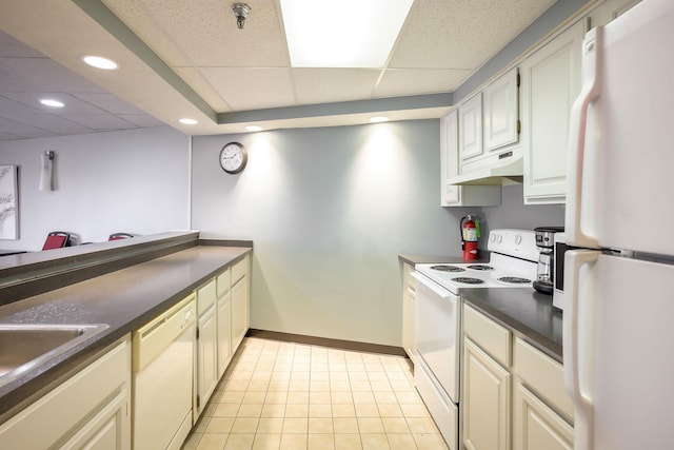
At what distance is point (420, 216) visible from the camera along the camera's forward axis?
2.88m

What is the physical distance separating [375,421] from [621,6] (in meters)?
2.33

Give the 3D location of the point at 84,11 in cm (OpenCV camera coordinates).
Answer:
(-104, -88, 131)

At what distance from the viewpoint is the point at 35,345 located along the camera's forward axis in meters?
1.03

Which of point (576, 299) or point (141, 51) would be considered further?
point (141, 51)

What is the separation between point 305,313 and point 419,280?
4.65ft

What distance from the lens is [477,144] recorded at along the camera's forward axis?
219 centimetres

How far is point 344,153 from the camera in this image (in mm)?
3027

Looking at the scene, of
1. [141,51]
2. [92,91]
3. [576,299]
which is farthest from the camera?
[92,91]

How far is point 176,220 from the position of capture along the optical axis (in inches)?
141

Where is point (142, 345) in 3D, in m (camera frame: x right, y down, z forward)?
(-0.73, 0.45, 1.18)

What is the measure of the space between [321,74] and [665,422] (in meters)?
2.26

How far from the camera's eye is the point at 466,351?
1581 millimetres

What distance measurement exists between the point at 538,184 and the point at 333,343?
7.34 feet

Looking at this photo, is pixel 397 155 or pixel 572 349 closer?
pixel 572 349

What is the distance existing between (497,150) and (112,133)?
4.29m

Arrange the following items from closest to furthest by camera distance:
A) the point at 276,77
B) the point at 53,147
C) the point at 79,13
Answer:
the point at 79,13
the point at 276,77
the point at 53,147

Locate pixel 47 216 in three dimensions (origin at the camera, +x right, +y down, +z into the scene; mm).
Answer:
(-3771, -110, 4125)

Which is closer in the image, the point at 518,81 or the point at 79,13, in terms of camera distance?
the point at 79,13

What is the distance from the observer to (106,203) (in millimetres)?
3885

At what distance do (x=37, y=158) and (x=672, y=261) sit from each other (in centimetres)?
599

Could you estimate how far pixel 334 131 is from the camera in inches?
120

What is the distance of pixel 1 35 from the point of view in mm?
1757
